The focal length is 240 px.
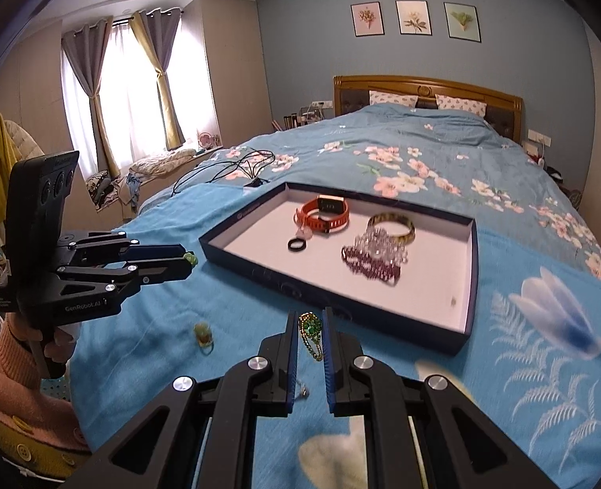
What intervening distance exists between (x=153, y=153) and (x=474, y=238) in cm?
276.5

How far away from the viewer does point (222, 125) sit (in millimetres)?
2292

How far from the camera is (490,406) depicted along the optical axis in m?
0.105

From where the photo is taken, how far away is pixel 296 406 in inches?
5.61

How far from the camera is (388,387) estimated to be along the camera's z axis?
63mm

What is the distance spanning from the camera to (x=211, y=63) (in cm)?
187.7

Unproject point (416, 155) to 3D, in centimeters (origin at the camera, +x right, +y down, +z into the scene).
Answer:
(43.1, -34.2, 79.4)

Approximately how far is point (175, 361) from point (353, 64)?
2627mm

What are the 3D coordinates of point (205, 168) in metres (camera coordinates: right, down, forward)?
(-0.429, -0.346, 0.999)

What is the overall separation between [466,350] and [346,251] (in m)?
0.166

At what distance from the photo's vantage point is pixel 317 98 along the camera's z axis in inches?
92.19

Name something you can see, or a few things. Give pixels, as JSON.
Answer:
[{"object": "green-and-gold ornament", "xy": [311, 332]}, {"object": "yellow rose bracelet", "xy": [204, 334]}]

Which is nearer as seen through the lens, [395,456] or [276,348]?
[395,456]

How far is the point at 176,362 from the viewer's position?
177 millimetres

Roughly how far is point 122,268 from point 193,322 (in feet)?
0.324

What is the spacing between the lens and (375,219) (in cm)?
31.5

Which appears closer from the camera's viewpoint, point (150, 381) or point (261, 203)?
point (150, 381)
